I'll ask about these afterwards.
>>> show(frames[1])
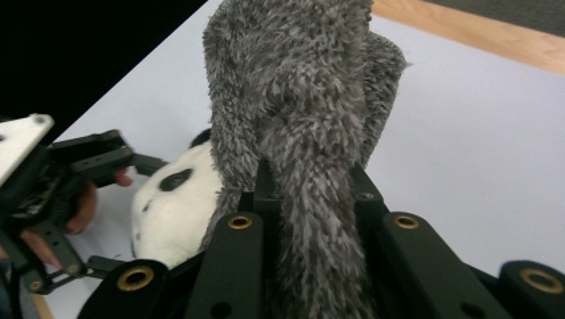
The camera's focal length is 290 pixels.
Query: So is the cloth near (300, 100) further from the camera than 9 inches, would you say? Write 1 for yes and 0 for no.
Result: 0
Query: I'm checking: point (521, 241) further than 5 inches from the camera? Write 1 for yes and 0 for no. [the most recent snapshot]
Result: 1
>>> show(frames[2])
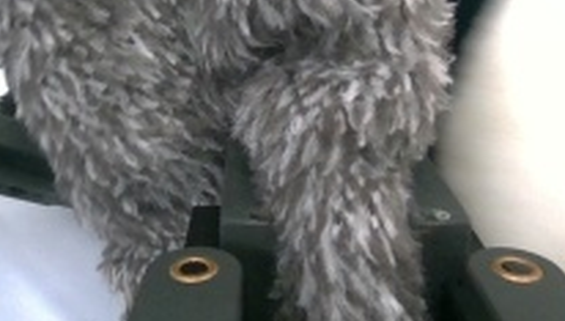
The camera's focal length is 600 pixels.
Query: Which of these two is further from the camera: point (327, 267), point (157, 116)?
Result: point (157, 116)
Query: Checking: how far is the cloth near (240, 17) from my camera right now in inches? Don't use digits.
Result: three inches
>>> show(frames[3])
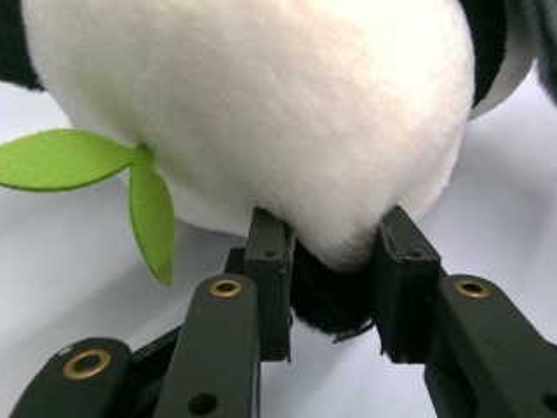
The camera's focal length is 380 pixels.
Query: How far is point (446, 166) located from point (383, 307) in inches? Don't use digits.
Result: two inches
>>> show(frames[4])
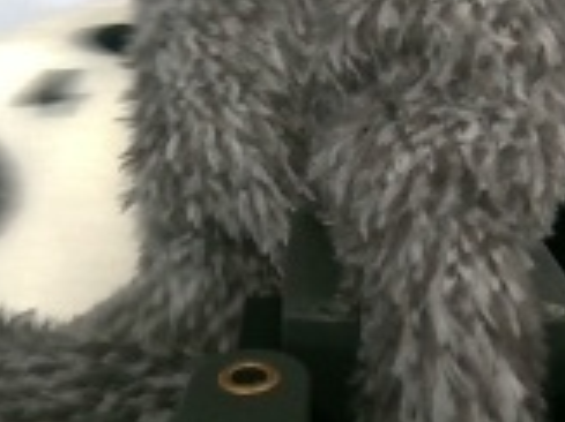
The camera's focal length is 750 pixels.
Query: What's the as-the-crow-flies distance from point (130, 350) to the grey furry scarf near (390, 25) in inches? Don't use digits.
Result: two inches
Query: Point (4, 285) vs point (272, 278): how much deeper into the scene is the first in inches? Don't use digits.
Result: two inches
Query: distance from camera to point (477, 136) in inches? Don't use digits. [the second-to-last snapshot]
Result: ten inches
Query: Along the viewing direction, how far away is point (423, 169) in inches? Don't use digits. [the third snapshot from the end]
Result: four inches
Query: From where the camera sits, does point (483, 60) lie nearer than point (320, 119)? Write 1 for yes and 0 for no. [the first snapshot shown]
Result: 0
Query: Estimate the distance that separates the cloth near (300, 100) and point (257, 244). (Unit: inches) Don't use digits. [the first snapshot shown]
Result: two inches
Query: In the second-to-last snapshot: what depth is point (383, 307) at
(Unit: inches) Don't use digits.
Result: three inches
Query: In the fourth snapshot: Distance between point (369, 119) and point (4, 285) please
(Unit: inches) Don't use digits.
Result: four inches
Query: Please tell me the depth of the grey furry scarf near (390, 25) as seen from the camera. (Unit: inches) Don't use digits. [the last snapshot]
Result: three inches
